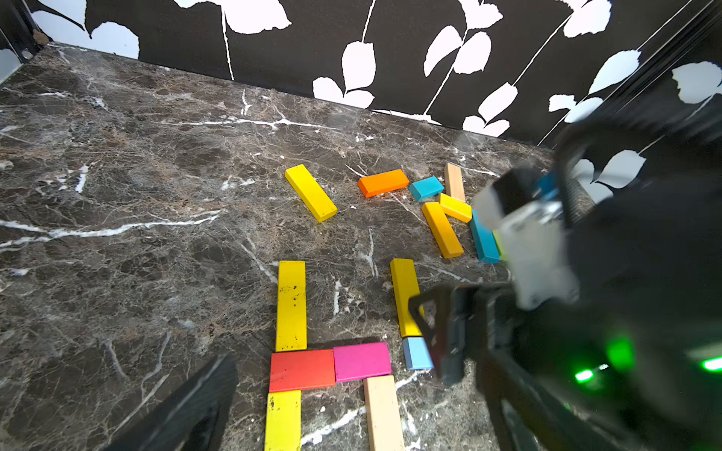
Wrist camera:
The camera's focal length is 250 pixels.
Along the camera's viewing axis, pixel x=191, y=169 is 33.8 centimeters out.
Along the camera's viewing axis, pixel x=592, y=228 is 10.0 centimeters out.
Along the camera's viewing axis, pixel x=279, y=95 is 48.7 centimeters out.
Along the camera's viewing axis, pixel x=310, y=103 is 50.3 centimeters out.
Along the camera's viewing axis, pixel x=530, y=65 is 56.6 centimeters out.
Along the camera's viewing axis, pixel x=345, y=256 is 33.6 centimeters out.
